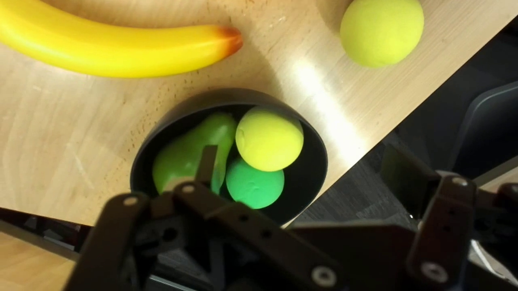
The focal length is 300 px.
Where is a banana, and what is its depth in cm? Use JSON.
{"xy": [83, 45], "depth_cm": 19.3}
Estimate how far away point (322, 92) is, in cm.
29.7
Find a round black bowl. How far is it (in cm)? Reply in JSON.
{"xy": [232, 101], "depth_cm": 21.0}
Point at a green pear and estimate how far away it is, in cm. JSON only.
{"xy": [179, 158], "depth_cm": 25.3}
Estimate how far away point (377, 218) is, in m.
2.11
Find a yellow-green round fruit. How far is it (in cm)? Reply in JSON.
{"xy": [382, 25], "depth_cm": 20.8}
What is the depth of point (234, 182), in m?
0.28
